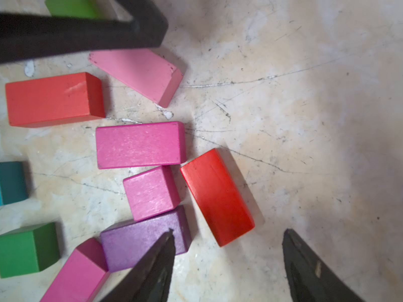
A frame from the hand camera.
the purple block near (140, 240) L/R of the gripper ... left
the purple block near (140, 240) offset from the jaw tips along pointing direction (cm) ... 1.9
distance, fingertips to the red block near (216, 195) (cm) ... 3.3
